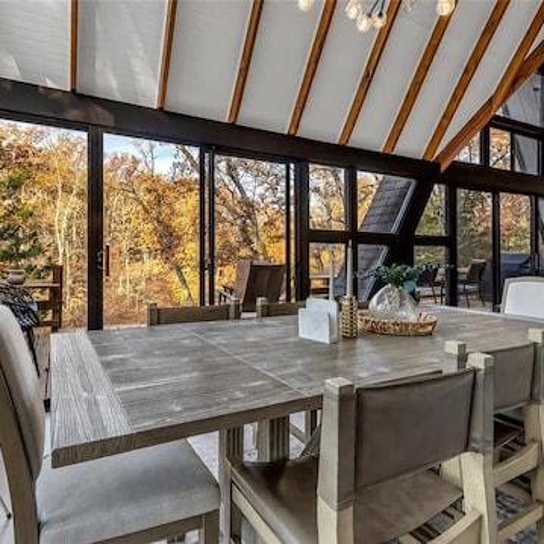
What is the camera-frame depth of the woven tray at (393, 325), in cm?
192.2
